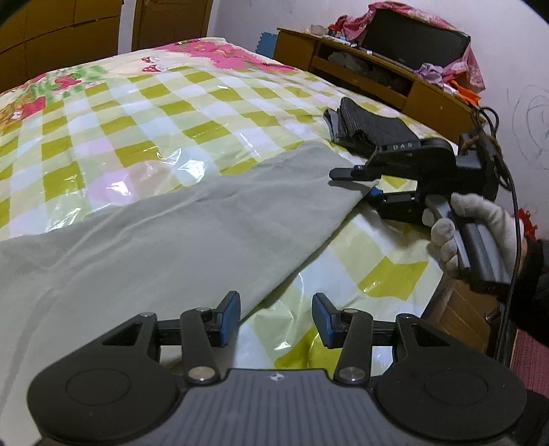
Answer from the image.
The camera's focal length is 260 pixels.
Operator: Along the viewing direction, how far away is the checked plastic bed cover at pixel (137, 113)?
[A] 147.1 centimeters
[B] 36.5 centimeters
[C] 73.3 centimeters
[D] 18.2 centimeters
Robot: [B] 36.5 centimeters
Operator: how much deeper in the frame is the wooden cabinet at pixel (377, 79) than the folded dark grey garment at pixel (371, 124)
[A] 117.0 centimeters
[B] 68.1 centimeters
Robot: [B] 68.1 centimeters
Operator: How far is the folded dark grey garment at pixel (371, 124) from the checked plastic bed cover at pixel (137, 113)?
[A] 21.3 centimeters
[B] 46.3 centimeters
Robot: [B] 46.3 centimeters
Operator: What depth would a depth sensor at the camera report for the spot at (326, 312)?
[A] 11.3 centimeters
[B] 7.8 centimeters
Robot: [A] 11.3 centimeters
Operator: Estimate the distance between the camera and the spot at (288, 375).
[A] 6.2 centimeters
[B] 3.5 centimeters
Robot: [A] 6.2 centimeters
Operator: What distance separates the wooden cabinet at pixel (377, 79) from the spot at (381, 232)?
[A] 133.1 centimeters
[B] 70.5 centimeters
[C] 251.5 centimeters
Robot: [A] 133.1 centimeters
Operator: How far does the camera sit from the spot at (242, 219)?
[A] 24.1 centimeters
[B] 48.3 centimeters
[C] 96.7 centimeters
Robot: [A] 24.1 centimeters
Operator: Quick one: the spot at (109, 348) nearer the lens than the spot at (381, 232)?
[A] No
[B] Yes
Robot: [B] Yes
